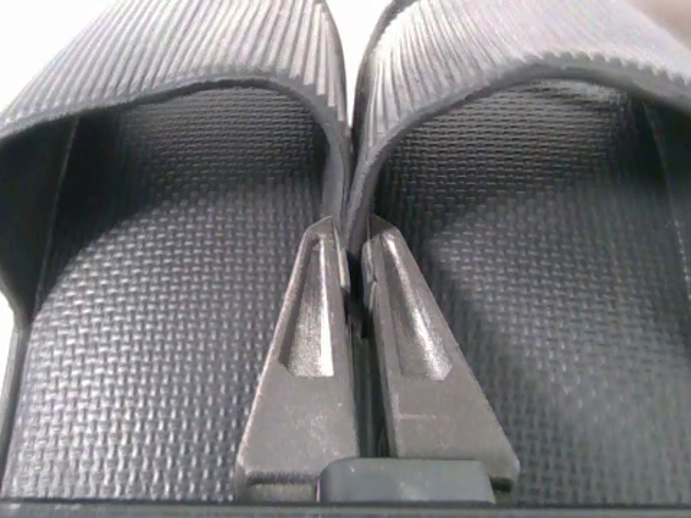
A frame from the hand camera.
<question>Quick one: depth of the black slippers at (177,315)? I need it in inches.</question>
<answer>Roughly 7.3 inches.</answer>
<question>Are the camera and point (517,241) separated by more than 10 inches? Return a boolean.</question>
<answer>False</answer>
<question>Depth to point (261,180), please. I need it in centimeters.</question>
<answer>22.2 centimeters.</answer>
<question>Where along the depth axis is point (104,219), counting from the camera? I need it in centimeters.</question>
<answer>About 20.8 centimeters.</answer>
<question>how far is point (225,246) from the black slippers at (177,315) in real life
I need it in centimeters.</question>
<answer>The distance is about 3.8 centimeters.</answer>
